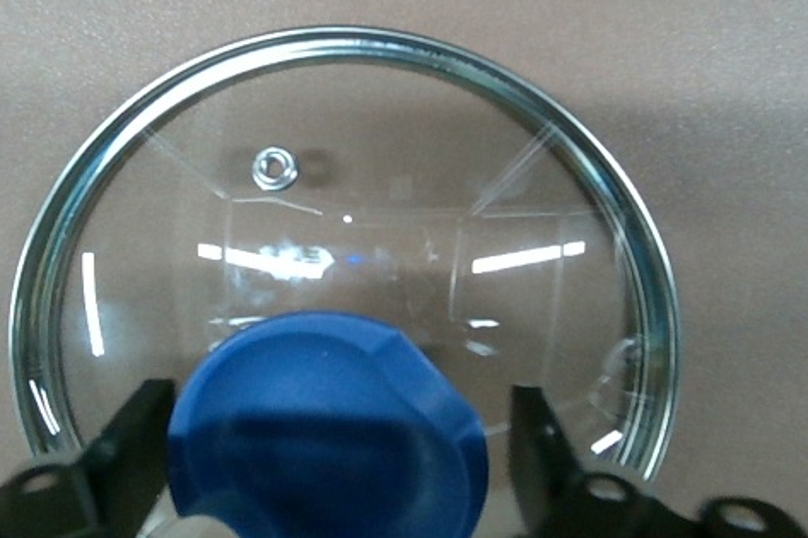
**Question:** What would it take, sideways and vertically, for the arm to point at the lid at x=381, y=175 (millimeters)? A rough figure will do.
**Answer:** right 10 / up 63

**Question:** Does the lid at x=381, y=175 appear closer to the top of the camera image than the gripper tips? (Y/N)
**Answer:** Y

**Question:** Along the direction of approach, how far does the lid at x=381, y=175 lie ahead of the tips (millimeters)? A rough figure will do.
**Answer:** 15

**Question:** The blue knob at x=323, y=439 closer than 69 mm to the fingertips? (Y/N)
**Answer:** Y

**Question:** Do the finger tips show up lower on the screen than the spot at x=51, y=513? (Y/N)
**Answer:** N

